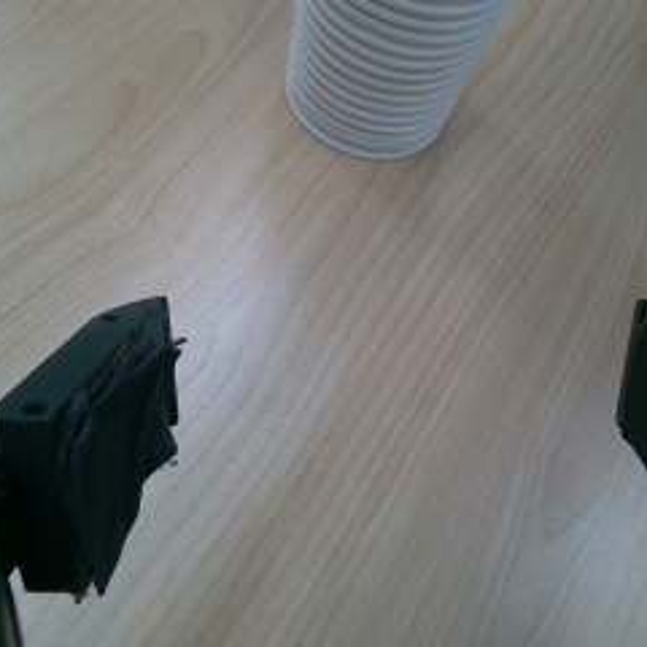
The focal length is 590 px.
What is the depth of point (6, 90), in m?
0.22
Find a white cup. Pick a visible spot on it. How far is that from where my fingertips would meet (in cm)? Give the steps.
Where the fingertips would meet: at (392, 357), depth ≈ 11.2 cm
White cup: at (384, 55), depth ≈ 19.4 cm
Forward = object depth - fingertip depth = 19.4 - 11.2 = 8.2 cm
Right of the fingertips ≈ 0.5 cm
Down from the fingertips ≈ -9.6 cm
Distance = sqrt(forward^2 + right^2 + down^2) = sqrt(8.2^2 + 0.5^2 + (-9.6)^2) = 12.6 cm
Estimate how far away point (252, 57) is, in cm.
25.2
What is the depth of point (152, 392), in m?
0.08
